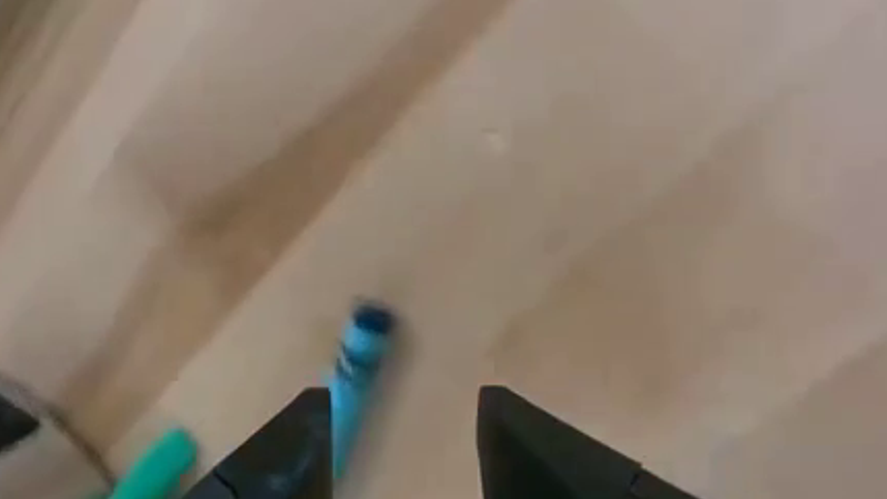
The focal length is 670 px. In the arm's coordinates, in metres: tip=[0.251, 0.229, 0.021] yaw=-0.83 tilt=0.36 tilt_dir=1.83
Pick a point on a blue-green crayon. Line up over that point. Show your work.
Blue-green crayon: at (360, 359)
Where the gripper would land: (443, 375)
Gap right in the image ~ -0.016 m
Gap up in the image ~ 0.004 m
Image right, in the arm's axes = (cos(yaw), sin(yaw)) = (cos(-0.83), sin(-0.83)) = (0.675, -0.738)
Image up, in the arm's axes = (-sin(yaw), cos(yaw)) = (0.738, 0.675)
Move = gap right * image right + gap up * image up = -0.016 * (0.675, -0.738) + 0.004 * (0.738, 0.675) = (-0.008, 0.015) m
Target = tip + move = (0.251, 0.229) + (-0.008, 0.015) = (0.243, 0.244) m
Length of the move = sqrt((-0.008)**2 + 0.015**2) = 0.017 m
Lined up already (within 0.02 m)? 0.017 < 0.02, so yes
